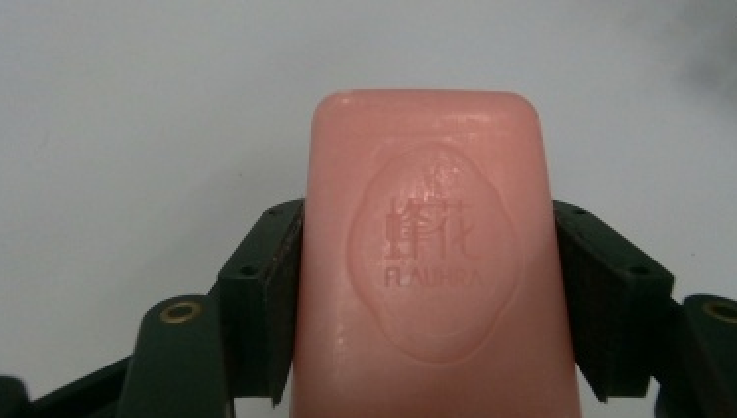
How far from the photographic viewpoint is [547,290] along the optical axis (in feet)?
0.257

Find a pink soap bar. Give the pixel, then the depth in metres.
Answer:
[436, 266], 0.075 metres

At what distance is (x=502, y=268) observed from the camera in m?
0.076

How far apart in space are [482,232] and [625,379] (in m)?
0.034

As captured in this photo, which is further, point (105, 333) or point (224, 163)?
point (224, 163)

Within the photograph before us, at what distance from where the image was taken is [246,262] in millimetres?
72

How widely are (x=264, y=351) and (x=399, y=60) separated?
0.503 feet

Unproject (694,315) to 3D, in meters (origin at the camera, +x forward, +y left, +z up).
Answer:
(0.062, -0.048, -0.016)

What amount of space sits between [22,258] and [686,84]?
27.7cm

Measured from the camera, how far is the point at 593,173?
169 millimetres

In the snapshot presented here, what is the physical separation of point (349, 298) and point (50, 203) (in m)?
0.147

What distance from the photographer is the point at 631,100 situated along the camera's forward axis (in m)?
0.184

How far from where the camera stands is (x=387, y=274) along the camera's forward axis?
0.246 ft

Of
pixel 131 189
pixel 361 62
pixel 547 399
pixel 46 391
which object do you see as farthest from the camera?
pixel 361 62

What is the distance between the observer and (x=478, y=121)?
8.5 centimetres

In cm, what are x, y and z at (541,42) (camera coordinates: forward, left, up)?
(19.7, -8.0, 7.7)

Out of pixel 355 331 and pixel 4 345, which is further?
pixel 4 345

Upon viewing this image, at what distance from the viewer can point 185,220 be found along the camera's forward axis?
0.160m
